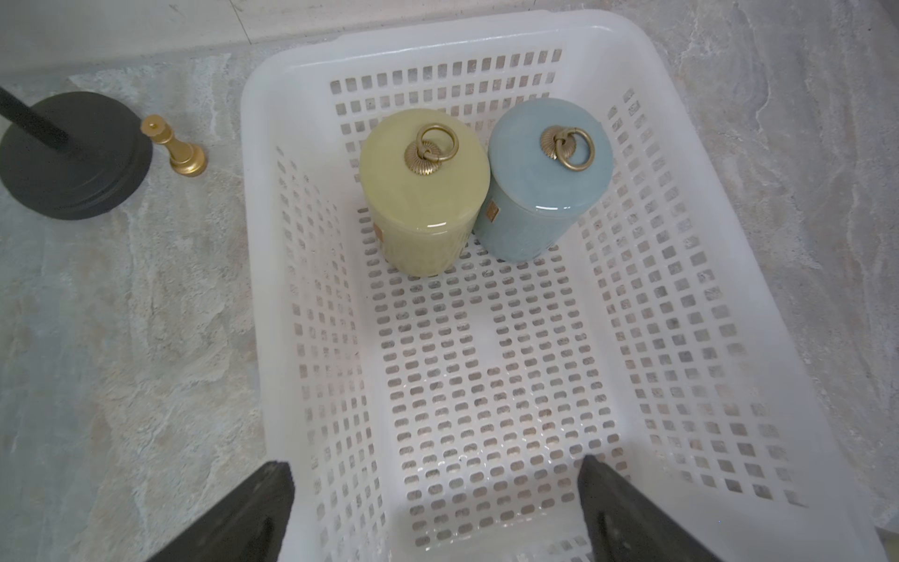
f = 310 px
Question for the scene: gripper goes 80 mm ahead in its facing direction — is the canister at pixel (550, 149) still beyond it?
Options: No | Yes

Yes

Distance of the white basket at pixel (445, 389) from the gripper fingertips?
Options: 290 mm | 152 mm

152 mm

What horizontal-and-vertical displacement aligns the gripper with the canister at pixel (550, 149)?
Options: right by 67 mm, then down by 75 mm | left by 67 mm, then down by 75 mm | right by 67 mm, then up by 75 mm | left by 67 mm, then up by 75 mm

right by 67 mm, then up by 75 mm

